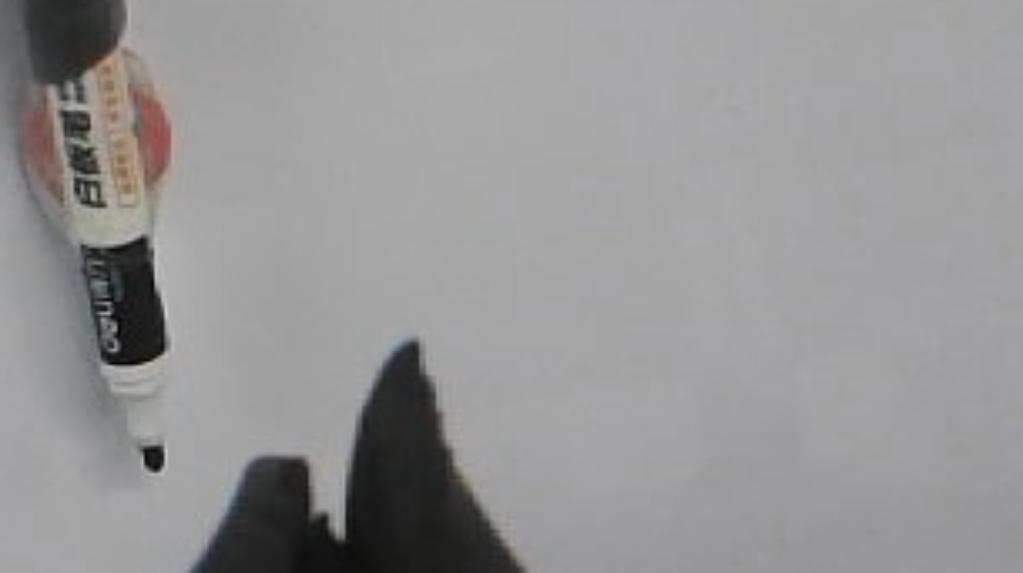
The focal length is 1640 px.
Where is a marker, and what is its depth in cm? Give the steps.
Pixel: (92, 155)
Edge pixels: (28, 156), (164, 139)
Size in the image = sqrt((164 - 28)^2 + (156 - 139)^2) = 137 px
Physical size ≈ 2.7 cm
Distance = focal length * physical size / size in the image = 1640 * 2.7 / 137 = 32.3 cm
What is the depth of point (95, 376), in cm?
36.5
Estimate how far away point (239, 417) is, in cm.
37.5
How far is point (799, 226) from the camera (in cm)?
37.7
